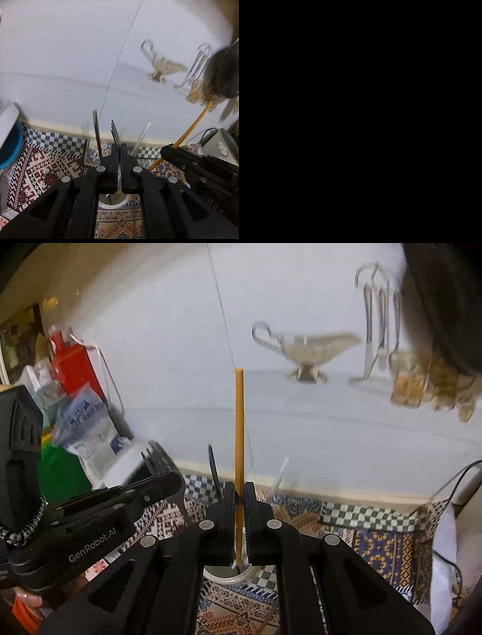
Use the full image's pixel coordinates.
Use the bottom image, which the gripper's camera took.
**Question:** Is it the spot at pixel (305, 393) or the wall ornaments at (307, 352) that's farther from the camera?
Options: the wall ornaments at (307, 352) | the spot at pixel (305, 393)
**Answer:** the spot at pixel (305, 393)

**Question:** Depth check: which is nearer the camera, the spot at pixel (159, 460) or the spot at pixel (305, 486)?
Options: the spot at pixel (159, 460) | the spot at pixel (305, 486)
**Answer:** the spot at pixel (305, 486)

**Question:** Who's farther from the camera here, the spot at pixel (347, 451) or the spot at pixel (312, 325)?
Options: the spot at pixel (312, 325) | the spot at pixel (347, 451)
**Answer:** the spot at pixel (347, 451)

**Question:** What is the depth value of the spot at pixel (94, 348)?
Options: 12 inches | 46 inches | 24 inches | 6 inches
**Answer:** 12 inches

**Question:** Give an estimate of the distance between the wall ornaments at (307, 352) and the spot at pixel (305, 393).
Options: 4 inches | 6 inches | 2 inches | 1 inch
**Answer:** 2 inches

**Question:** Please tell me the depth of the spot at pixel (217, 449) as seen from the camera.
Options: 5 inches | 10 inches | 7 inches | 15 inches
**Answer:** 15 inches

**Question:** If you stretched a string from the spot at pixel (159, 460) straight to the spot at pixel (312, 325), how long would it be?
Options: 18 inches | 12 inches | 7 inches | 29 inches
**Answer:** 18 inches

